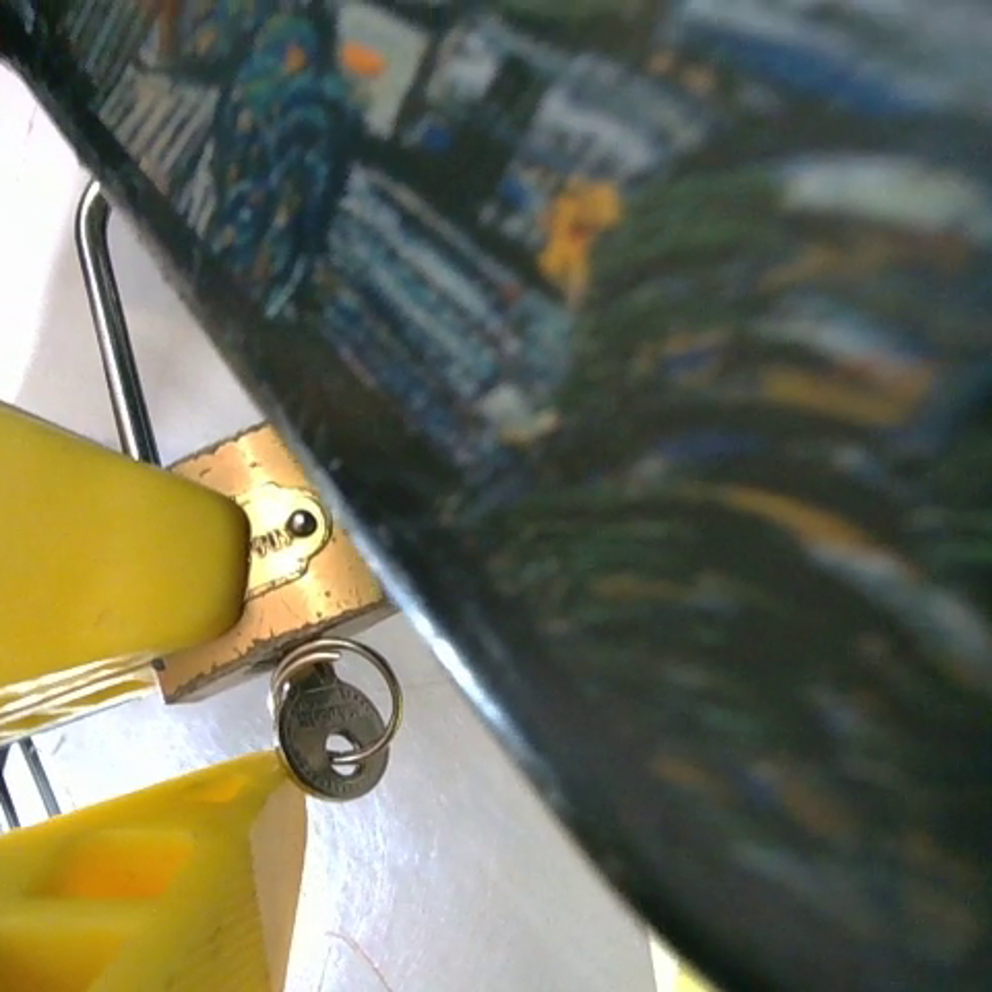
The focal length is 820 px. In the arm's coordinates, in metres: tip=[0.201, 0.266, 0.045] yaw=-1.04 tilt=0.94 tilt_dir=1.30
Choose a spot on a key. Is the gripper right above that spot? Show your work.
Key: pixel (325, 707)
Going straight down, the gripper lands at: (646, 750)
Error right in the picture: about -0.011 m
Error up in the picture: about 0.009 m
Picture right, in the arm's axes = (cos(yaw), sin(yaw)) = (cos(-1.04), sin(-1.04)) = (0.506, -0.862)
Picture up, in the arm's axes = (-sin(yaw), cos(yaw)) = (0.862, 0.506)
Move = error right * picture right + error up * picture up = -0.011 * (0.506, -0.862) + 0.009 * (0.862, 0.506) = (0.002, 0.014) m
Goal = tip + move = (0.201, 0.266) + (0.002, 0.014) = (0.203, 0.280) m
Distance to move = sqrt(0.002^2 + 0.014^2) = 0.014 m
Lined up (within 0.02 m)? 0.014 < 0.02, so yes
